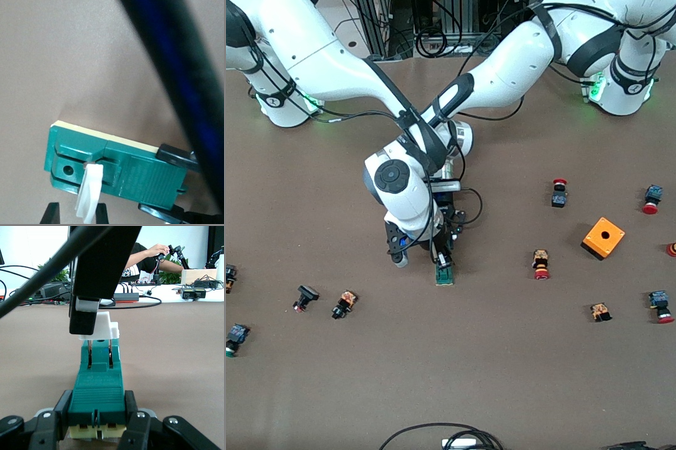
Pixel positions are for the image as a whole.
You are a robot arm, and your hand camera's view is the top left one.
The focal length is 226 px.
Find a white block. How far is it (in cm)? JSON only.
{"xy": [89, 194], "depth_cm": 14.2}
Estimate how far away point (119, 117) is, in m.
0.20
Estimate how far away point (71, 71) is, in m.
0.20
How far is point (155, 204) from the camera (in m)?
0.19
